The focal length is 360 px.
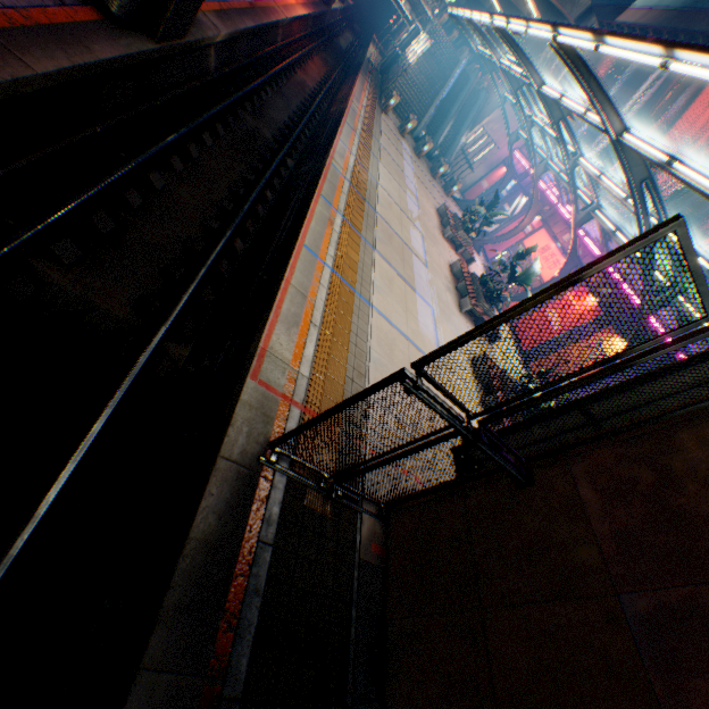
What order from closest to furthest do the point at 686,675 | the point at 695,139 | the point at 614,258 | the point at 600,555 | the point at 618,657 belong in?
the point at 614,258 → the point at 686,675 → the point at 618,657 → the point at 600,555 → the point at 695,139

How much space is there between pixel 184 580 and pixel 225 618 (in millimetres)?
598

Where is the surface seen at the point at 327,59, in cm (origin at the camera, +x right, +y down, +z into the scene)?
(-200, -2180, 2695)

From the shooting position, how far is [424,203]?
21.6m

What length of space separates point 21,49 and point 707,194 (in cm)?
1159

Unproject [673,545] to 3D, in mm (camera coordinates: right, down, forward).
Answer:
(3063, 1840, 3477)

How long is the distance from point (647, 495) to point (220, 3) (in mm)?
17248

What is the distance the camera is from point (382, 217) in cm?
1408

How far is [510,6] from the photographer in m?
39.8

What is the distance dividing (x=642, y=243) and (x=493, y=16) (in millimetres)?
15633

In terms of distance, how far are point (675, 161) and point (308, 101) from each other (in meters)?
16.2

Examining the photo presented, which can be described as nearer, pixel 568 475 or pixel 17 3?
pixel 568 475

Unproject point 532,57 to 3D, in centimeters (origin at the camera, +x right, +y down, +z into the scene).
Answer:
(1683, -2818, 3446)

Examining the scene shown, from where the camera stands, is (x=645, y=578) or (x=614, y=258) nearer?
(x=614, y=258)

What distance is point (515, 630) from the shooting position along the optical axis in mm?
3982

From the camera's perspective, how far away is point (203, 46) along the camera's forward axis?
1031 centimetres

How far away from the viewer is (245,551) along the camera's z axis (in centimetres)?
418

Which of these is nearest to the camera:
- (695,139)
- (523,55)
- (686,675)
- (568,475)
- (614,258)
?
(614,258)

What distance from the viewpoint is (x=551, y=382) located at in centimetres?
375

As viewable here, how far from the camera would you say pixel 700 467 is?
12.0 ft

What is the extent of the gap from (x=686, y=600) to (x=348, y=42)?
2005 inches

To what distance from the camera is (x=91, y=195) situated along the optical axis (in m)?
5.96

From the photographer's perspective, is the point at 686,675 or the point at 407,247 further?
the point at 407,247
